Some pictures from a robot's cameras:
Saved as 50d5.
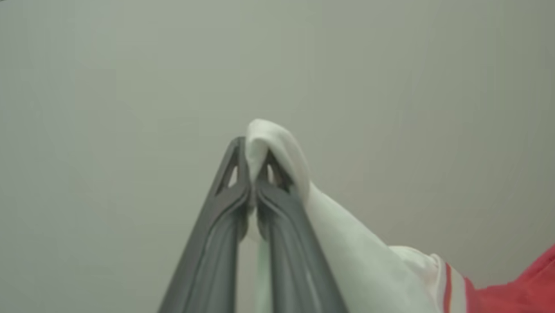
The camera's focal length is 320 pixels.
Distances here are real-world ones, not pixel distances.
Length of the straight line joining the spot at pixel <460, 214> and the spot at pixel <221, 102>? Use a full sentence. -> distance from the spot at pixel <460, 214> to the spot at pixel <221, 102> is roughly 359 mm
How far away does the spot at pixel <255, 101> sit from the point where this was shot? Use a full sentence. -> Relative to the camera, the spot at pixel <255, 101> sits at a depth of 368 mm.
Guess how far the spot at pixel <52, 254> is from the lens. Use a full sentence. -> The spot at pixel <52, 254> sits 319 mm from the camera.
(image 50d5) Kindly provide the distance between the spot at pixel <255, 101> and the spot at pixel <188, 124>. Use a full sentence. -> Measured point to point, the spot at pixel <255, 101> and the spot at pixel <188, 124> are 83 mm apart.
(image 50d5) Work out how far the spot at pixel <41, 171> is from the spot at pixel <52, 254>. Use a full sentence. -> The segment joining the spot at pixel <41, 171> and the spot at pixel <52, 254> has a length of 92 mm.
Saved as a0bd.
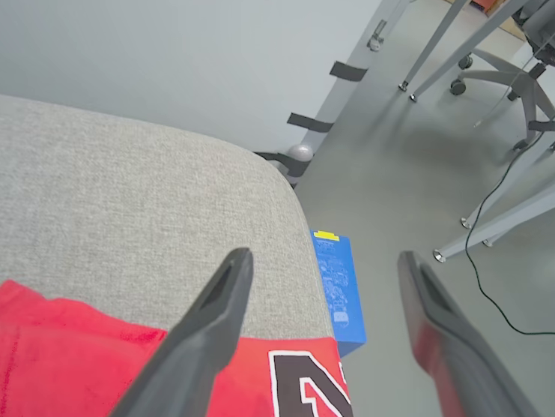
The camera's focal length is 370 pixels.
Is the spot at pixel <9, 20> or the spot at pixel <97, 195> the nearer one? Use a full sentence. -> When the spot at pixel <9, 20> and the spot at pixel <97, 195> are compared by distance to the camera, the closer is the spot at pixel <97, 195>.
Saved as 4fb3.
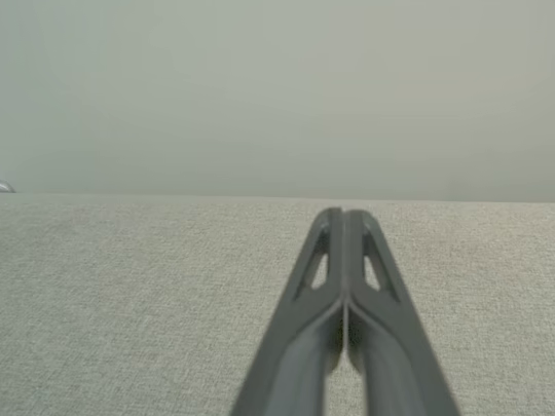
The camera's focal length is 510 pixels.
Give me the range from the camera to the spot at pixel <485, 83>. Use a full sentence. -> Along the camera's viewing axis, the spot at pixel <485, 83> is 579 mm out.
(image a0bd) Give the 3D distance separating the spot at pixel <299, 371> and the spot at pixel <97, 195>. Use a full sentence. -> The distance from the spot at pixel <299, 371> to the spot at pixel <97, 195> is 200 mm.
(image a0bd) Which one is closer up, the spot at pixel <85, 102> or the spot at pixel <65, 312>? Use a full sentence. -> From the camera's viewpoint, the closer of the spot at pixel <85, 102> and the spot at pixel <65, 312> is the spot at pixel <65, 312>.
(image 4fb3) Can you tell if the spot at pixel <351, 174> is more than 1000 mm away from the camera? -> No
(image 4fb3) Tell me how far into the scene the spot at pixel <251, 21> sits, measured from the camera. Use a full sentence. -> The spot at pixel <251, 21> has a depth from the camera of 628 mm.
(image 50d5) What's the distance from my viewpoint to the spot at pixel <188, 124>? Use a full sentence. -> The camera sees the spot at pixel <188, 124> at a depth of 355 mm.
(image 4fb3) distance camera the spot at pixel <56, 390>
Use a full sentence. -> The spot at pixel <56, 390> sits 300 mm from the camera.
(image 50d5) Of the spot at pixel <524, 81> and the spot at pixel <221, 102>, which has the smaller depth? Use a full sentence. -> Measured from the camera, the closer of the spot at pixel <524, 81> and the spot at pixel <221, 102> is the spot at pixel <221, 102>.
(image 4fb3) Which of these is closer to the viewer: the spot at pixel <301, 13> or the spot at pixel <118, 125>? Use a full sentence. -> Of the spot at pixel <301, 13> and the spot at pixel <118, 125>, the lower depth value goes to the spot at pixel <301, 13>.
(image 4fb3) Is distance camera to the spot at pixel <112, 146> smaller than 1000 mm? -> Yes
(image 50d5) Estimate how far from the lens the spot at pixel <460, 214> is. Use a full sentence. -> The distance from the camera to the spot at pixel <460, 214> is 464 mm.
